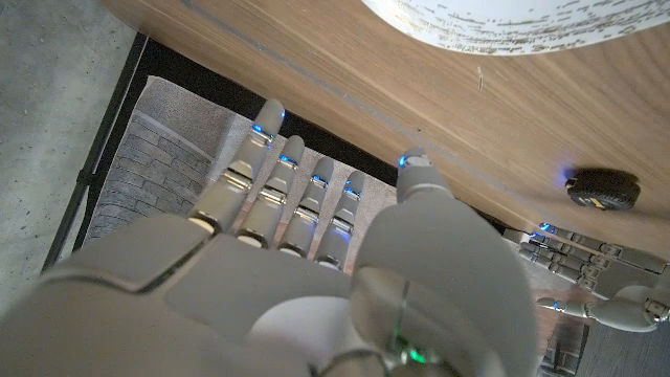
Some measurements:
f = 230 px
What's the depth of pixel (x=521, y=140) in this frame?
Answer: About 331 millimetres.
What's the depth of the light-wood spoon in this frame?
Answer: No light-wood spoon in view.
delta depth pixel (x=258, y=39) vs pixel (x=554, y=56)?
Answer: About 164 millimetres.
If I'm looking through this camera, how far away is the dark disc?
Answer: About 307 millimetres.
